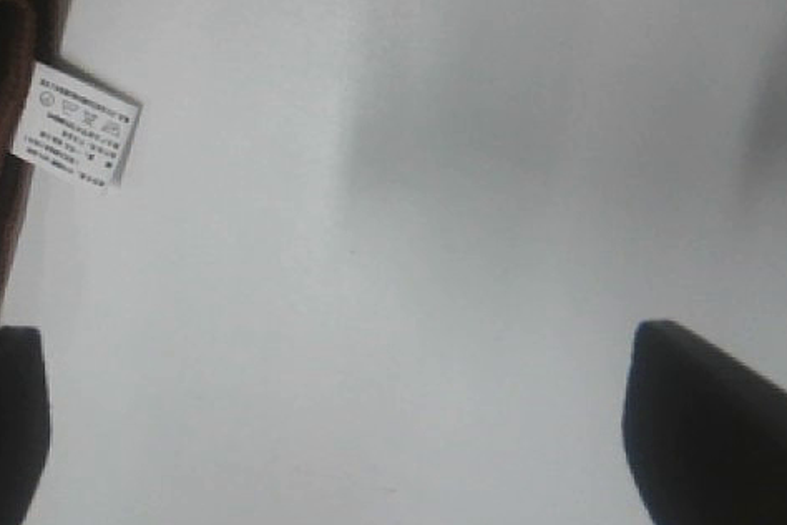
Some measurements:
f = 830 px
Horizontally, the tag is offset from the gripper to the left.
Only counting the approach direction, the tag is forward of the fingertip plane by 102mm.
